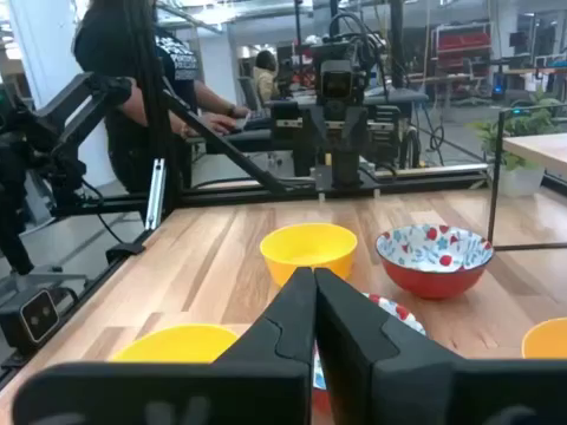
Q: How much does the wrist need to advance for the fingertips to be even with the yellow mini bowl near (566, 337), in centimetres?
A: 14.3 cm
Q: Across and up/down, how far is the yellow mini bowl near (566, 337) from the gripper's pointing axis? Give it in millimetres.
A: 211 mm to the right, 134 mm down
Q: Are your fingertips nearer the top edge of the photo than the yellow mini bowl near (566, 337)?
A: yes
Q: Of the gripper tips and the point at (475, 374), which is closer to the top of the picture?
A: the gripper tips
